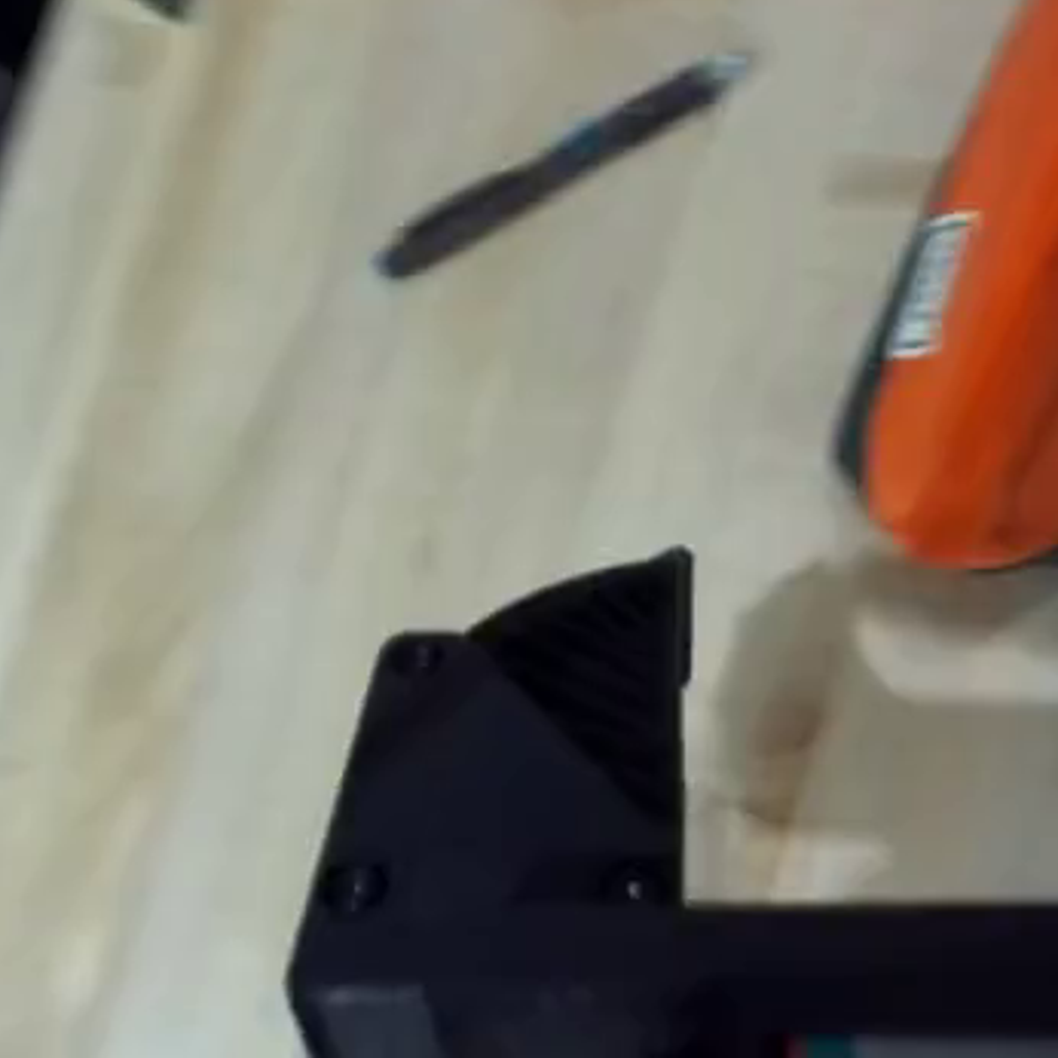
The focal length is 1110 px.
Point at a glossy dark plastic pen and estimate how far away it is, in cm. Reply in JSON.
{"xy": [518, 188], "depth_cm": 37.9}
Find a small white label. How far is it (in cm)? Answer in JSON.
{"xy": [924, 328], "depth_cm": 25.2}
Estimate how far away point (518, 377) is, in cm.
37.3
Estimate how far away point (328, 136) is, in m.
0.420
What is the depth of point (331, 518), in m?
0.390
